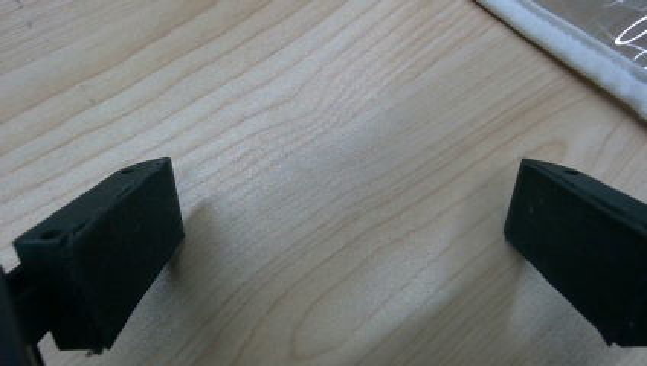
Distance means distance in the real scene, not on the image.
Operator: What is the Euclidean distance between the spot at pixel (128, 19) and the spot at pixel (487, 144)? A rough figure will do.
Robot: about 137 millimetres
Operator: What is the Euclidean distance between the spot at pixel (280, 44) and the spot at pixel (524, 276)? A rough figure will do.
Robot: about 110 millimetres
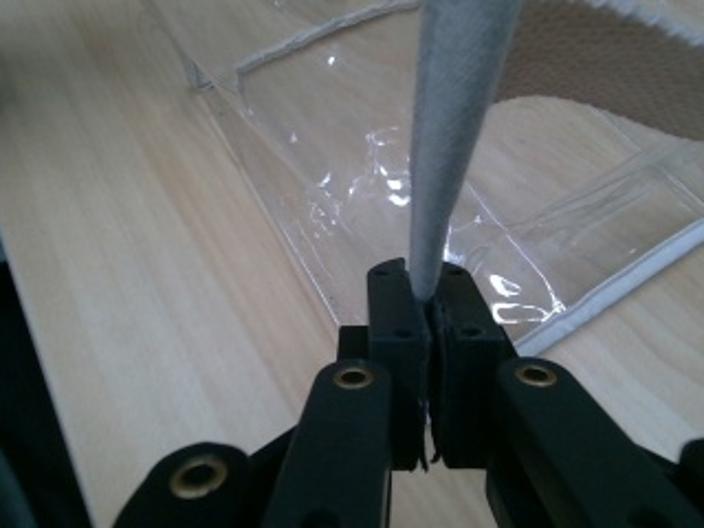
Operator: What is the Euclidean distance between the spot at pixel (7, 408) and the spot at pixel (161, 416)? A rough figure will do.
Robot: about 140 millimetres
Operator: What is the Euclidean distance between the spot at pixel (375, 368) and the spot at pixel (386, 106)? A rough figure will do.
Robot: about 238 millimetres
